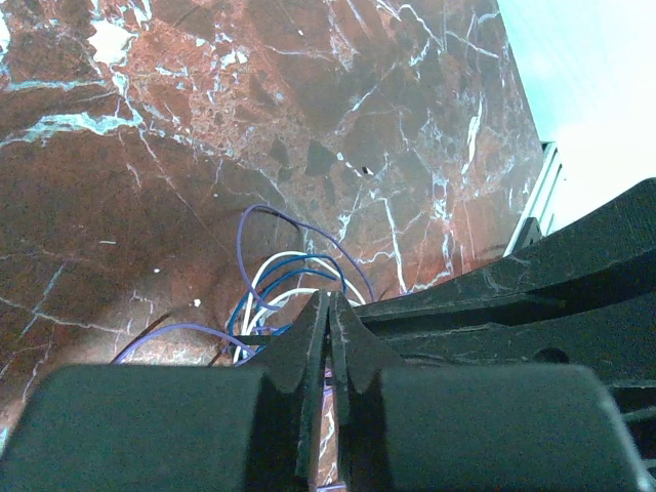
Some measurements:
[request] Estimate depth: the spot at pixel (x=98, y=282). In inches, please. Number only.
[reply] 6.4
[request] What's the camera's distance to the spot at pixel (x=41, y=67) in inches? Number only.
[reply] 6.1
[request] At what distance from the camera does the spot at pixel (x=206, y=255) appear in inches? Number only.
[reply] 7.8
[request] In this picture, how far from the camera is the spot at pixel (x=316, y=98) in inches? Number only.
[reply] 10.4
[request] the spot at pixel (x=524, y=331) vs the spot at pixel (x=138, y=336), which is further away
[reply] spot at pixel (x=138, y=336)
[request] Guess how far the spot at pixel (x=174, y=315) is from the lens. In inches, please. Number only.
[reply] 7.2
